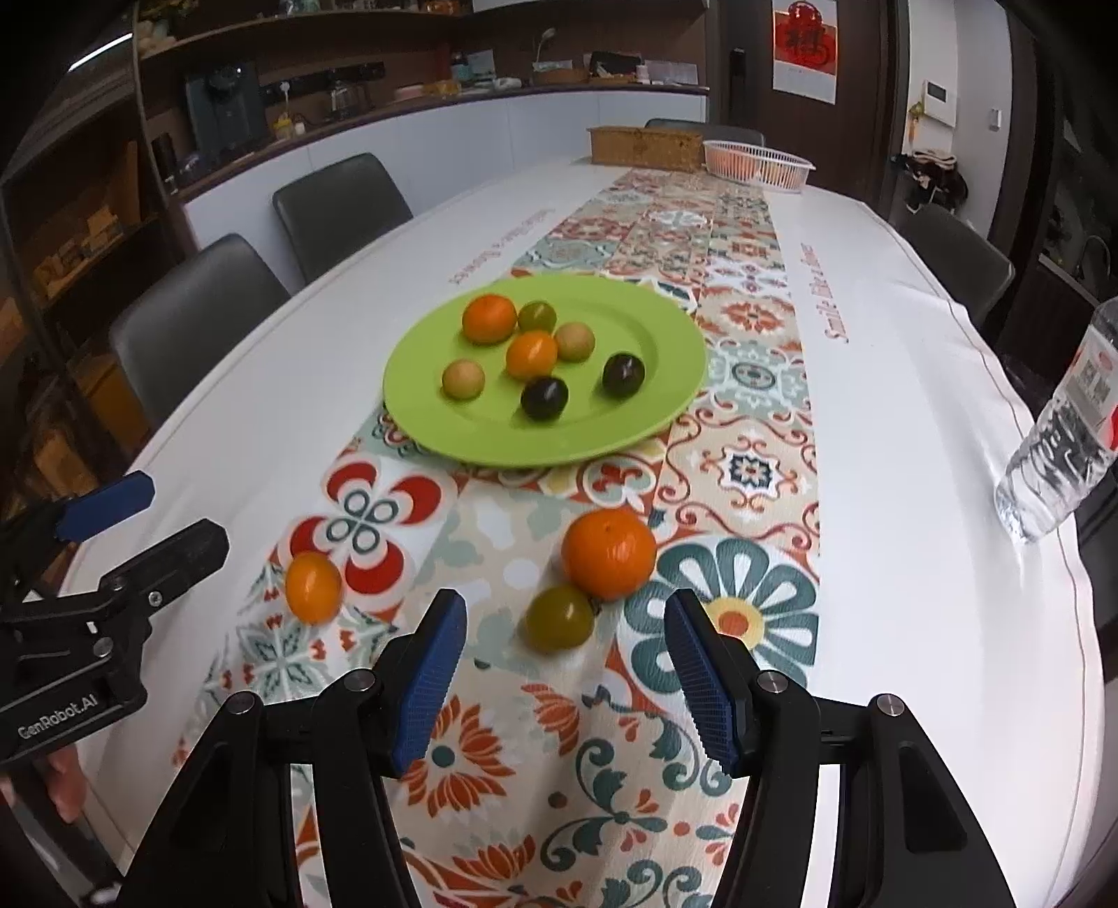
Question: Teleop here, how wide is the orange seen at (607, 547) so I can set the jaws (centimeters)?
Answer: 3.8 cm

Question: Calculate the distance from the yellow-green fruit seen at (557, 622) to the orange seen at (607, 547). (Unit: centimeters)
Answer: 3.5 cm

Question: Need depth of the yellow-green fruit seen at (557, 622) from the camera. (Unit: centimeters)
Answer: 16.0 cm

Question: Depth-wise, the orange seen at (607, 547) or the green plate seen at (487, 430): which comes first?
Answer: the orange

